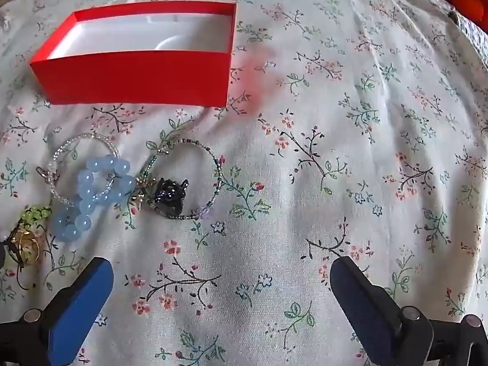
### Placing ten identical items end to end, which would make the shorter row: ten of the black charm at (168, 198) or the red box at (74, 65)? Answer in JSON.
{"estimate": "the black charm"}

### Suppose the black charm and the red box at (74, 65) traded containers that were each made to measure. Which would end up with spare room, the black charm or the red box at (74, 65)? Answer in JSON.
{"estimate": "the black charm"}

